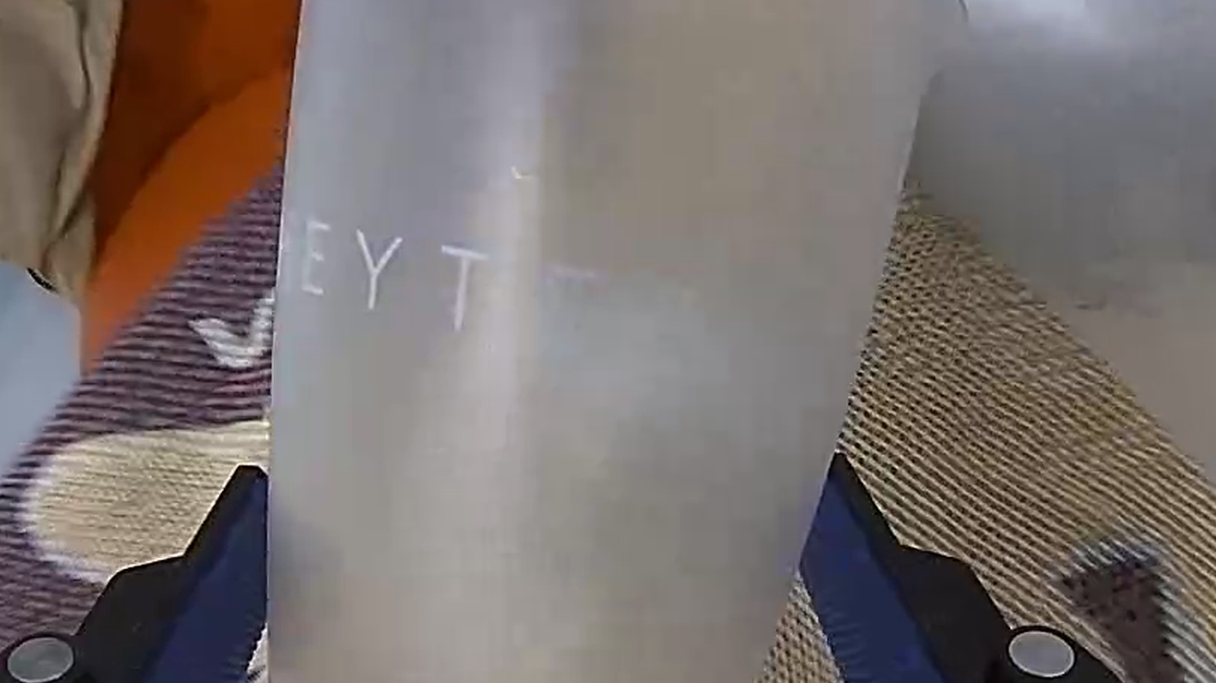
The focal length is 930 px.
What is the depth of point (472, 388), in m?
0.090
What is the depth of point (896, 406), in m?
0.171
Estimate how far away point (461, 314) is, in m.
0.090
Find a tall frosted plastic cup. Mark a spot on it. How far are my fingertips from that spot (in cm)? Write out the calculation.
Where the fingertips would meet: at (535, 481), depth ≈ 13.1 cm
Tall frosted plastic cup: at (607, 101), depth ≈ 8.6 cm
Ahead = object depth - fingertip depth = 8.6 - 13.1 = -4.5 cm
Right of the fingertips ≈ 0.7 cm
Down from the fingertips ≈ -4.8 cm
Straight-line distance = sqrt(ahead^2 + right^2 + down^2) = sqrt((-4.5)^2 + 0.7^2 + (-4.8)^2) = 6.6 cm
